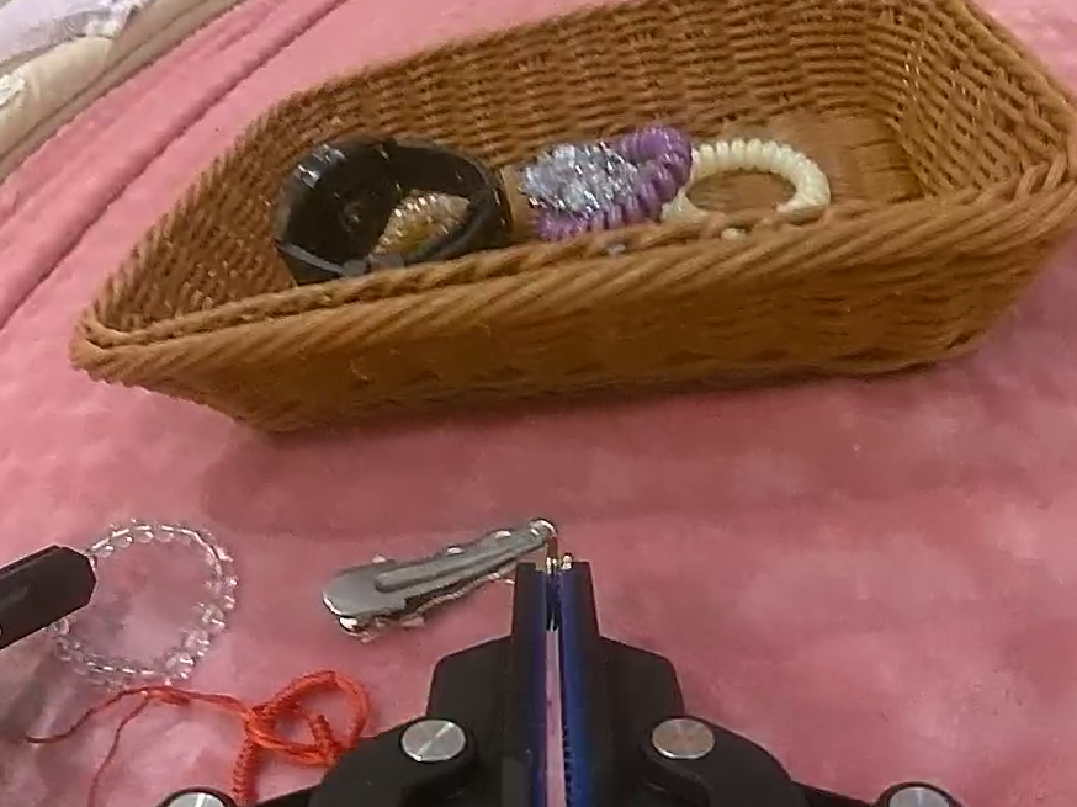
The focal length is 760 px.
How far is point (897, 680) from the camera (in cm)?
12.6
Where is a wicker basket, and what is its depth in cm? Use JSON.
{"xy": [961, 165], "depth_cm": 18.8}
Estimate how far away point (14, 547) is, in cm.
24.1
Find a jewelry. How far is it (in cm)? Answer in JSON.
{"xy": [749, 154], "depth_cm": 22.9}
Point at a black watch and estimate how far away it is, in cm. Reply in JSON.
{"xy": [339, 198], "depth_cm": 23.1}
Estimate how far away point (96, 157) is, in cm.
61.3
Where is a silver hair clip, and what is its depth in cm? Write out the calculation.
Position in the image: (380, 594)
Edge pixels: (329, 608), (553, 546)
Apparent size = √((553 − 329)² + (608 − 546)²) = 232 px
Physical size ≈ 5.5 cm
Distance from the camera = focal length × physical size / apparent size = 760 × 5.5 / 232 = 18.0 cm
